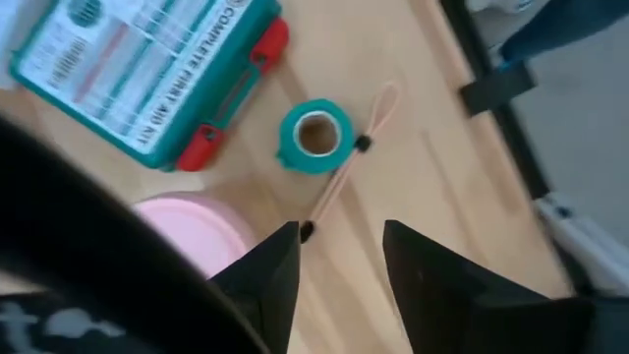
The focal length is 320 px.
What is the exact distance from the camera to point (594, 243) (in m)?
0.230

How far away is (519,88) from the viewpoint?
248mm

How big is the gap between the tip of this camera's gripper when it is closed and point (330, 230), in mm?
149

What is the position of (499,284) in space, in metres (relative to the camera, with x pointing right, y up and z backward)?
(0.037, -0.021, -0.064)

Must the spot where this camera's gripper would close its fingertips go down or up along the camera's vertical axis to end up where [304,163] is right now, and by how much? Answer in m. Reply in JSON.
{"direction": "up", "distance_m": 0.030}

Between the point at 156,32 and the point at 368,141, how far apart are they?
0.534 feet

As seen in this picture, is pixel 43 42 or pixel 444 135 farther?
pixel 444 135

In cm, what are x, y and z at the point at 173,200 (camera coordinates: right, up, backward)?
(-7.8, -1.1, -17.3)

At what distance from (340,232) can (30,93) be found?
0.872 feet

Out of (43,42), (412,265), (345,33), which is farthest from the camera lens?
(345,33)

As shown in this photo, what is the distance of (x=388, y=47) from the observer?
0.253 m

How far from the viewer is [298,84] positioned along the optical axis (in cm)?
25.2

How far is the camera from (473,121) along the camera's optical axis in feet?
0.846

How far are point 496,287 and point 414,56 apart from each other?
0.231 m

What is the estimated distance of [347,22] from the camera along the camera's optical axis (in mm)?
251

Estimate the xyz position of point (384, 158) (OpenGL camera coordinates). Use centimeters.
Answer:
(5.5, 1.7, -25.6)

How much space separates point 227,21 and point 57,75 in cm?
11.2

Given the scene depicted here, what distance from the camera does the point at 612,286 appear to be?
23.0 cm

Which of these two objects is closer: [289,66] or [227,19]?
[227,19]

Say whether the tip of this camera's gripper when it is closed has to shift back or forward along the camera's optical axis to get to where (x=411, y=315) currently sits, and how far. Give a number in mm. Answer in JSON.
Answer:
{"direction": "back", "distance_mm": 25}

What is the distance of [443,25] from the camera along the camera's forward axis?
0.254m

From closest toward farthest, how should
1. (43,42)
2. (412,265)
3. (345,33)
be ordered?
(412,265) → (43,42) → (345,33)

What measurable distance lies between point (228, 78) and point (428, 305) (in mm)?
188

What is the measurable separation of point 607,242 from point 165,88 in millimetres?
323

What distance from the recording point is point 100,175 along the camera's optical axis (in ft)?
0.819

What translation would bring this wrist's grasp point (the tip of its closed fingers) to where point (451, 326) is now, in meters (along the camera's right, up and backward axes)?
(0.018, -0.011, 0.044)

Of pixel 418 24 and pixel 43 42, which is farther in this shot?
pixel 418 24
